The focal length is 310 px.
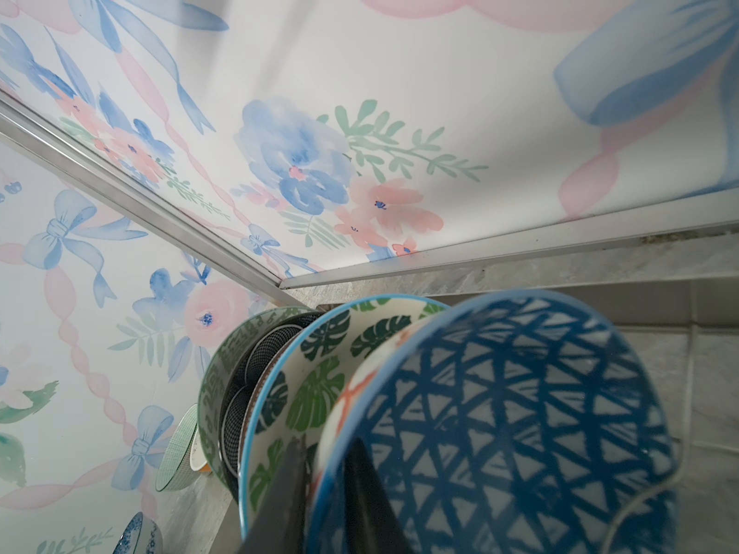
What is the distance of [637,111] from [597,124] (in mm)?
16

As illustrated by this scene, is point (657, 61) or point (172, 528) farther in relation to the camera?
point (172, 528)

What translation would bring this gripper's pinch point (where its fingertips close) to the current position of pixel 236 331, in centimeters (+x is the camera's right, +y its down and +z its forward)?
(-7.3, -1.7, 10.2)

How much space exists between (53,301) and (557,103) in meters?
0.727

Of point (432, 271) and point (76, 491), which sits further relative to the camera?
point (76, 491)

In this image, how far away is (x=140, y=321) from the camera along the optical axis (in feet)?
1.815

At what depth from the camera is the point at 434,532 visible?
0.346 ft

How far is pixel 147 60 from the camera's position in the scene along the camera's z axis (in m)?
0.276

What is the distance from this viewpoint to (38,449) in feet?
1.452

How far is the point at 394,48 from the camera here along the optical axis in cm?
19.5

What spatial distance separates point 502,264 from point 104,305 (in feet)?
2.152

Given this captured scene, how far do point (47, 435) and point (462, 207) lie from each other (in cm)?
71.8

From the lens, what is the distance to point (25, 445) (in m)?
0.432

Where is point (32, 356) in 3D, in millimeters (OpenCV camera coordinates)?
(-570, 127, 446)

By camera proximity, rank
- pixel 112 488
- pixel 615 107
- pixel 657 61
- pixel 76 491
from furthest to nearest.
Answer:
pixel 112 488
pixel 76 491
pixel 615 107
pixel 657 61

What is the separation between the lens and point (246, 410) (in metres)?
0.148

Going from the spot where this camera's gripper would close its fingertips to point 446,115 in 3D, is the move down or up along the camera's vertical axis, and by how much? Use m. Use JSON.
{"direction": "up", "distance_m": 0.153}

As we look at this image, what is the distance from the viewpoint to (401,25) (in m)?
0.184

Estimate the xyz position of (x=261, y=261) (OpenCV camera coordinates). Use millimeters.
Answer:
(-246, -33, 666)

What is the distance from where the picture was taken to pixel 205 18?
220 millimetres

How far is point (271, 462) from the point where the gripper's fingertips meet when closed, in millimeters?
27

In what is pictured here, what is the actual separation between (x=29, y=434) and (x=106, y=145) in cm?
47.4

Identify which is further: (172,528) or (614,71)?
(172,528)

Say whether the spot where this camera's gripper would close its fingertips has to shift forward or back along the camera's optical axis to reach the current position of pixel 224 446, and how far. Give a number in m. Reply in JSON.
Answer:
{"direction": "forward", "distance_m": 0.056}

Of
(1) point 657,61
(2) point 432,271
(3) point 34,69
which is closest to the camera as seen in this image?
(1) point 657,61

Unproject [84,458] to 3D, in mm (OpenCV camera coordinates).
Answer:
(-506, 303, 481)

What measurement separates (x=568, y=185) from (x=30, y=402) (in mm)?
773
